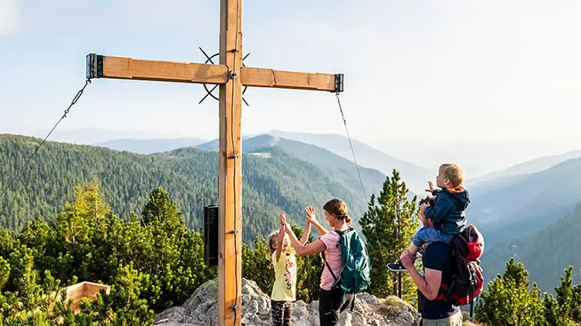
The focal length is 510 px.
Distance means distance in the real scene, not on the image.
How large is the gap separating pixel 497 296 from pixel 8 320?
27.5ft

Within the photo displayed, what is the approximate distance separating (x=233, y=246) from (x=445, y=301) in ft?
6.89

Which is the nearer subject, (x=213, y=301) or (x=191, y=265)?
(x=213, y=301)

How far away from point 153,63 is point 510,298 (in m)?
7.85

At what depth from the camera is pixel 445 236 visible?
4.11 m

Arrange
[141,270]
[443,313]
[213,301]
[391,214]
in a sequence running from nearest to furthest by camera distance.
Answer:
[443,313]
[213,301]
[141,270]
[391,214]

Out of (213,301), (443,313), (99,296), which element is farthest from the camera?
(213,301)

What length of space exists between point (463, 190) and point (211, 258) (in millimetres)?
2544

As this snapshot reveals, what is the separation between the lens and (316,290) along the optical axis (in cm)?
1101

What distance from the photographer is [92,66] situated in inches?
177

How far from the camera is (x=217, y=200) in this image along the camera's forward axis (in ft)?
17.3

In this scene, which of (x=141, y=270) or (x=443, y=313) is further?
(x=141, y=270)

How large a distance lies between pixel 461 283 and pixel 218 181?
2430mm

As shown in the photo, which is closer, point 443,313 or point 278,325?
point 443,313

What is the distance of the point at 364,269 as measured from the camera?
17.2 feet

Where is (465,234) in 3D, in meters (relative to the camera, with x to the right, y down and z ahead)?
(1.47, 0.60, 4.14)

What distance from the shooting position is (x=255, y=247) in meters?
12.5

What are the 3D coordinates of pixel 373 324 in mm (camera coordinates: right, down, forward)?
(1473, 2857, 8816)

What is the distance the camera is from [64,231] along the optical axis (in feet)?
36.5

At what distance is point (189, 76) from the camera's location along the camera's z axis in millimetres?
4917

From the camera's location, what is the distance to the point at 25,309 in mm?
4875

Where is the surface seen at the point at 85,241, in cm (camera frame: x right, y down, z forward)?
(-430, 168, 1108)

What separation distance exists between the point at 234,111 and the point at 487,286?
759 cm
